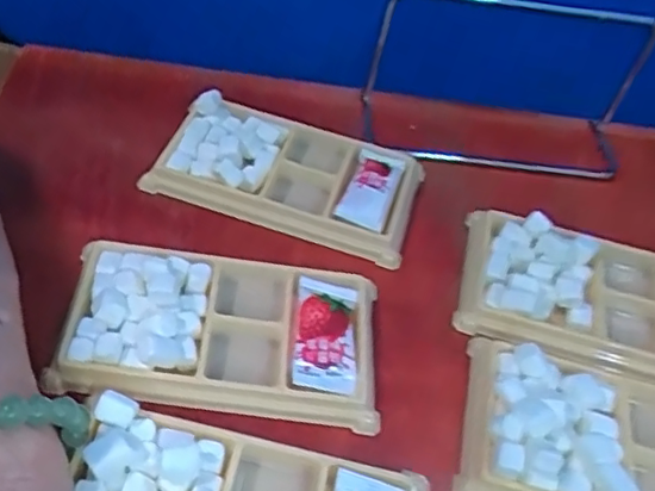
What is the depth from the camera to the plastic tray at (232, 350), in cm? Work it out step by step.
Opposite edges: (66, 314), (373, 357)
Physical size parallel to the image plane ≈ 13.5 cm
Apparent size = √((373 - 66)² + (357 - 314)²) = 310 px
Focal length ≈ 700 px
Distance = focal length × physical size / apparent size = 700 × 13.5 / 310 = 30.5 cm
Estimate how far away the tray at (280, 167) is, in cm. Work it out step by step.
Opposite edges: (170, 138), (410, 215)
Physical size parallel to the image plane ≈ 13.5 cm
Apparent size = √((410 - 170)² + (215 - 138)²) = 252 px
Distance = focal length × physical size / apparent size = 700 × 13.5 / 252 = 37.5 cm
